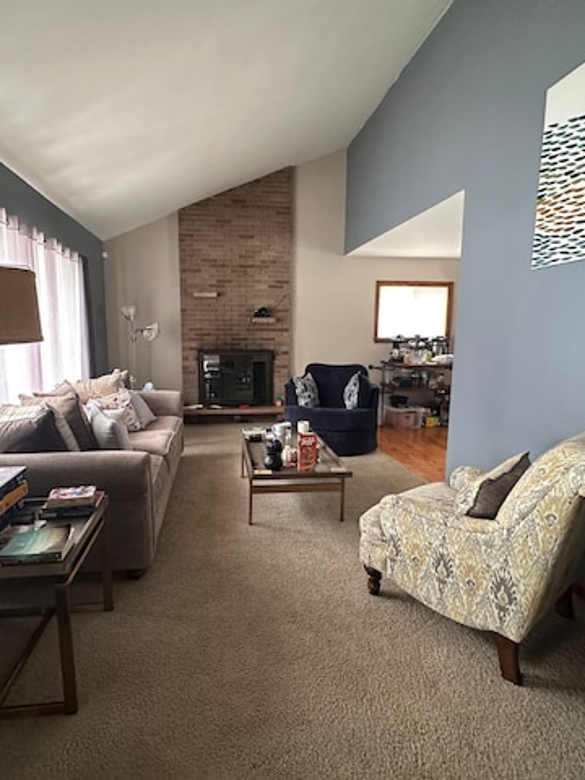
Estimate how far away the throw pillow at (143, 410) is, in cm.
402.7
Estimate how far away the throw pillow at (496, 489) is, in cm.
179.2
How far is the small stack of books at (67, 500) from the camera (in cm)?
178.5
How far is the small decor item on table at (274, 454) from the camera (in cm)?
295.9
